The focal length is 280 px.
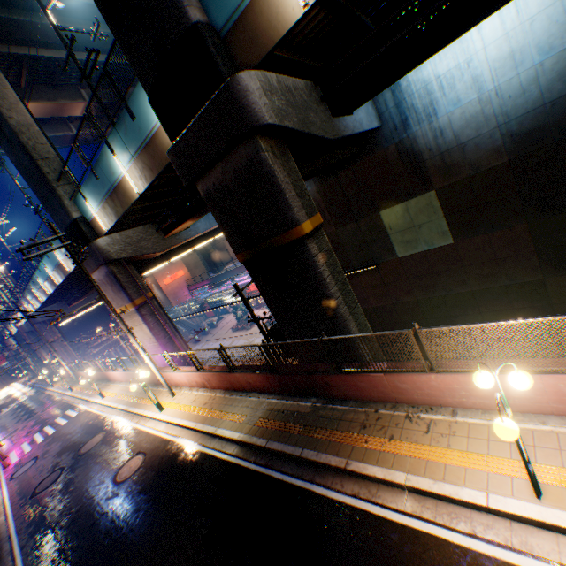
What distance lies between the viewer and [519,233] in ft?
44.0

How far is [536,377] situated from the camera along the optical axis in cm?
520

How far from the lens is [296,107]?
8.66 metres

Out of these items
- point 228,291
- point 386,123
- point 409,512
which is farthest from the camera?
point 228,291

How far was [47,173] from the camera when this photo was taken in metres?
16.1

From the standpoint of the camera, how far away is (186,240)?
20.7 metres

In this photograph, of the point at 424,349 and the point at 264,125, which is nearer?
the point at 424,349

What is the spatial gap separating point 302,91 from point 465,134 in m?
8.40

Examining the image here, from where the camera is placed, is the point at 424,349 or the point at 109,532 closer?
the point at 424,349

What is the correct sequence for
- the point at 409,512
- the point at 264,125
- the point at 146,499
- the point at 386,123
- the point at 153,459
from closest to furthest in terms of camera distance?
the point at 409,512 < the point at 264,125 < the point at 146,499 < the point at 153,459 < the point at 386,123

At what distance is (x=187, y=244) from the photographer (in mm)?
22375

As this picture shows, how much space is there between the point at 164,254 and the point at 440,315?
19.2m

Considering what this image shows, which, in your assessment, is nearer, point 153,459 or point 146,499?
point 146,499

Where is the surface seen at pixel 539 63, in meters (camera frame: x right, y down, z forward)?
(9.65, -8.25, 10.62)

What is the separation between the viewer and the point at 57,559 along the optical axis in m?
8.64

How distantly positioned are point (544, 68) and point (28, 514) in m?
27.0

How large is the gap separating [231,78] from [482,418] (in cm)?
990

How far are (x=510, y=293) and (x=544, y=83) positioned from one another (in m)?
9.28

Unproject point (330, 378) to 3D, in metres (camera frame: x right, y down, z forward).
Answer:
(1.40, 2.83, 8.36)

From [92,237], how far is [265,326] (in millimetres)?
12415

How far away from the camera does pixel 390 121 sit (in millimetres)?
14016

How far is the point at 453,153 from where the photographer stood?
13.3 m

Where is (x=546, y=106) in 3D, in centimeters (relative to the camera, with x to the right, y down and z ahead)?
(1030, -689, 1105)
